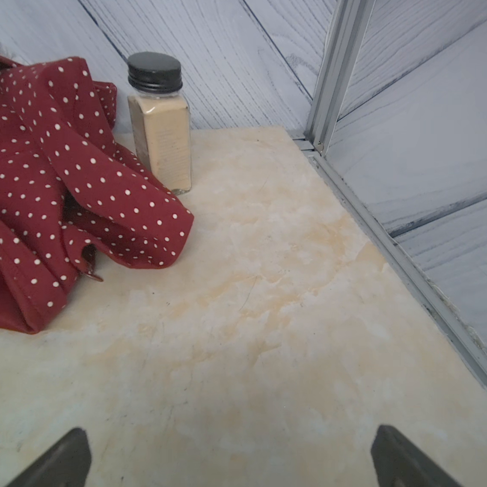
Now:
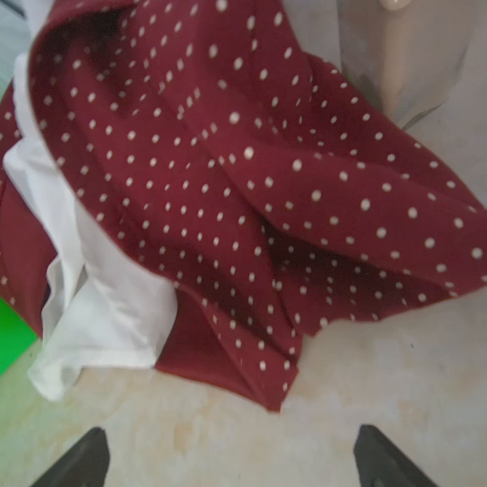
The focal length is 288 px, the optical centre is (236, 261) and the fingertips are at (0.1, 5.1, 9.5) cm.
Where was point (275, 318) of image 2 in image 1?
[53, 244]
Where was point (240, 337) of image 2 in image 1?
[19, 256]
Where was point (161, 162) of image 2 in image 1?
out of view
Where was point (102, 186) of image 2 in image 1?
out of view
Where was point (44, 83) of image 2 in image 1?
out of view
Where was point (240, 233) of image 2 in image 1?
[44, 193]
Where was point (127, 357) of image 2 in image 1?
out of view
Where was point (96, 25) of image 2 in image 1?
out of view
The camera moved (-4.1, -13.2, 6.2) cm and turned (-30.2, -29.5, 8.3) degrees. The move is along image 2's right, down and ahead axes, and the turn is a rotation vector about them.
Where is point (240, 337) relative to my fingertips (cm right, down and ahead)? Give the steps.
In image 1: (19, 256)
Lens distortion: small
With the camera's turn undone = (19, 256) rotated by (30.2, 29.5, -8.3) degrees = (178, 124)
Parallax in y = 124 − 337 = -213 px
Pixels from centre = 124 − 261 = -137 px
Depth = (focal length × move down − pixels from centre × move ahead) / parallax = (288 × (-13.2) − (-137) × 6.2) / (-213) = (-3801.6 − (-849.4)) / (-213) = -2952.2 / (-213) = 13.9 cm
Right of the camera ≈ 0.2 cm
Down from the camera ≈ 3.4 cm
Offset = (right, down, depth) − fingertips = (0.2, 3.4, 13.9) − (0.1, 5.1, 9.5) = (0.1, -1.7, 4.4) cm
If I closed now, would that point be between the fingertips? no
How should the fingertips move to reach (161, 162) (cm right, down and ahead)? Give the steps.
In image 1: out of view, so can't triangulate
Depth ≈ 14.5 cm
Right of the camera ≈ -3.8 cm
Down from the camera ≈ -4.6 cm
Offset = (right, down, depth) − fingertips = (-3.8, -4.6, 14.5) − (0.1, 5.1, 9.5) = (-3.9, -9.7, 5.0) cm
If I closed now, would that point be between the fingertips? no
